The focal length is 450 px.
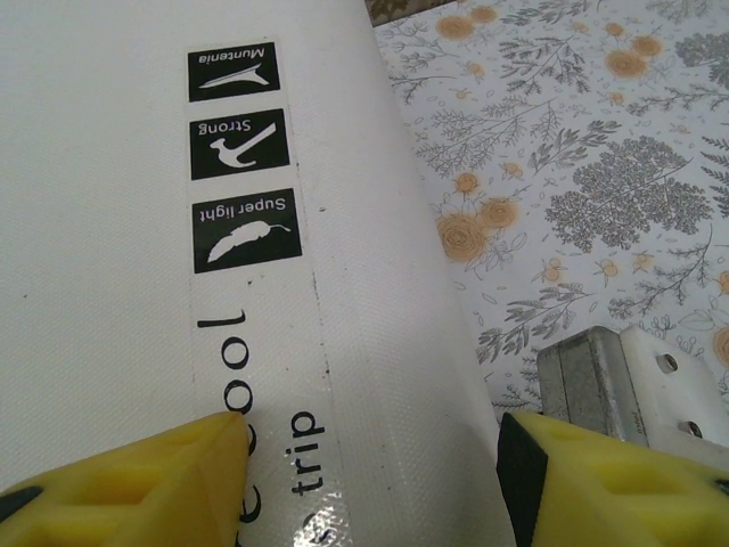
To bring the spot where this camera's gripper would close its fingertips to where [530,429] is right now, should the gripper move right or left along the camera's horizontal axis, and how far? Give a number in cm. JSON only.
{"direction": "right", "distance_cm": 2.8}

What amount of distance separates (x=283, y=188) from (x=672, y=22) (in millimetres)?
575

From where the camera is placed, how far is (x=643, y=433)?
0.364ft

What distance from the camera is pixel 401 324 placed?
101mm

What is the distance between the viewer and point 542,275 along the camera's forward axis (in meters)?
0.348

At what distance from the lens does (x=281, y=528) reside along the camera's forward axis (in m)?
0.084

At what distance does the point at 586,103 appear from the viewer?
430 mm

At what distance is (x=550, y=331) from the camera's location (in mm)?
328

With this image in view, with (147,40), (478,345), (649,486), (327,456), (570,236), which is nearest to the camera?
(649,486)

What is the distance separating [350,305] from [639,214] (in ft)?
1.193

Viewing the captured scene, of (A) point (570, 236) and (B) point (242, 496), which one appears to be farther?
(A) point (570, 236)

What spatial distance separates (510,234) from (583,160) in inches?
4.34

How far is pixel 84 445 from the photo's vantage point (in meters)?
0.088

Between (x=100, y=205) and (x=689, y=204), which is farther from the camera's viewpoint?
(x=689, y=204)

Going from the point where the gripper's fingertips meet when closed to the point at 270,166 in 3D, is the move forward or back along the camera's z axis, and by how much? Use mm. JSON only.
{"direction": "forward", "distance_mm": 22}

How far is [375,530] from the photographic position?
0.273 ft

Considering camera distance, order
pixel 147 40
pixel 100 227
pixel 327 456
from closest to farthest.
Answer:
pixel 327 456 → pixel 100 227 → pixel 147 40

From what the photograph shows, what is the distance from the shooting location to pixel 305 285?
102 millimetres

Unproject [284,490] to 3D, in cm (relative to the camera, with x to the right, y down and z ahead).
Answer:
(-1.6, 4.2, 8.6)

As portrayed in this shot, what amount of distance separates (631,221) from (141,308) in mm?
386

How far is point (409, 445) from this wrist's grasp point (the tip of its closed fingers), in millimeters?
8

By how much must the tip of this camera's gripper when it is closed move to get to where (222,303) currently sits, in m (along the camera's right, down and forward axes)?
(-0.035, -0.028, 0.006)

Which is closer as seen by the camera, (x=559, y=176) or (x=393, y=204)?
(x=393, y=204)

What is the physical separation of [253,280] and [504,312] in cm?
26.6

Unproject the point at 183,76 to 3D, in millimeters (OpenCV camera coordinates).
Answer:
(-55, -58, 130)

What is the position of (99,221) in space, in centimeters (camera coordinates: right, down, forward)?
(-6.7, -1.3, 11.0)

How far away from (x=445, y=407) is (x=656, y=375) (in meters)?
0.067
